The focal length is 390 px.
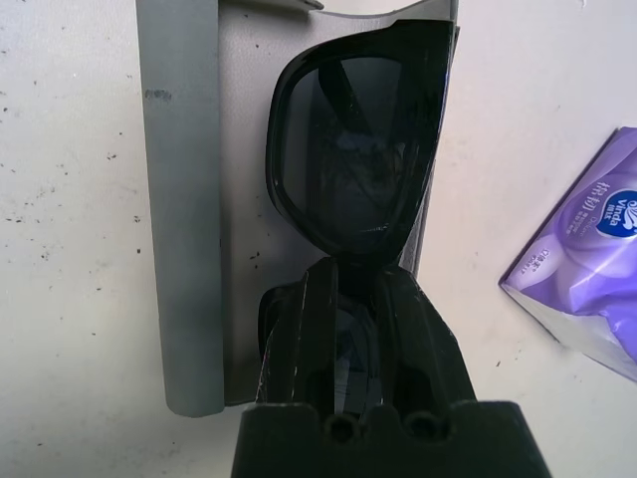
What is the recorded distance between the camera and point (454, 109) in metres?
0.185

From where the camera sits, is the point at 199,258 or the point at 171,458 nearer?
the point at 199,258

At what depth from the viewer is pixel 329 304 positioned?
0.329ft

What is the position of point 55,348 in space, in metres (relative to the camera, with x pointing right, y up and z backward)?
(-0.098, -0.042, -0.147)

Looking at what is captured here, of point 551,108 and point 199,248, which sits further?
point 551,108

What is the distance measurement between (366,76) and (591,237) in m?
0.171

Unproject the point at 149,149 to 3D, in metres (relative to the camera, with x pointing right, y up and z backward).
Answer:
(-0.051, 0.027, -0.120)

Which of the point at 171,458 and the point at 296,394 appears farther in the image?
the point at 171,458

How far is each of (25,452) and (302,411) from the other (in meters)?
0.158

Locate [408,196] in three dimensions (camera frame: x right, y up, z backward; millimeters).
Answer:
(27, 11, -112)

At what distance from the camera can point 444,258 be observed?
0.705 feet

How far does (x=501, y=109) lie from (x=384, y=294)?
14.3 cm

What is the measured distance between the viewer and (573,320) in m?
0.212

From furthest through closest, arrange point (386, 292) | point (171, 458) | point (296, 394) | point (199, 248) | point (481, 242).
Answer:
1. point (481, 242)
2. point (171, 458)
3. point (199, 248)
4. point (386, 292)
5. point (296, 394)

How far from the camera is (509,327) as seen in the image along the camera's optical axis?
0.854 feet

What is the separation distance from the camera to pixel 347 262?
0.123 m

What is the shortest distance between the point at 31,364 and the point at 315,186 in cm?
12.6

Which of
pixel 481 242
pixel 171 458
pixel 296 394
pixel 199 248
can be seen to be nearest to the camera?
pixel 296 394

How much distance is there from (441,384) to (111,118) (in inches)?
4.98

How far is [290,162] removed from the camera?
0.410 feet

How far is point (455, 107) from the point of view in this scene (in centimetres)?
18.5

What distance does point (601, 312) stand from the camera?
19.3 cm

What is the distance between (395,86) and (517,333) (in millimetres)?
224
